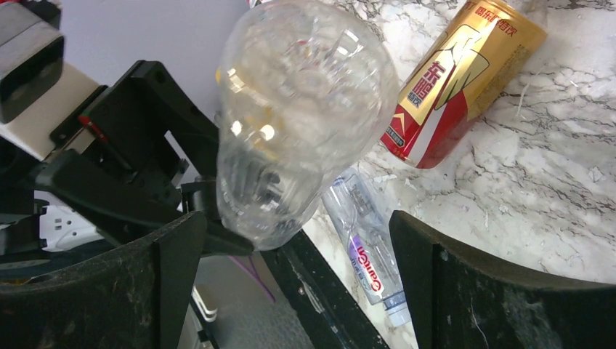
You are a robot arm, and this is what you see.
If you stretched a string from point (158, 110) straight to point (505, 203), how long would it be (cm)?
Approximately 29.1 centimeters.
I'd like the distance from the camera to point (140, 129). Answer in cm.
Approximately 21.4 centimeters.
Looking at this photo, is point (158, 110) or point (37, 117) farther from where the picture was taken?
Point (158, 110).
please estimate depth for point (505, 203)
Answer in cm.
Approximately 27.4 centimeters.
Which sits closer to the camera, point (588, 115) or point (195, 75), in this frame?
Point (588, 115).
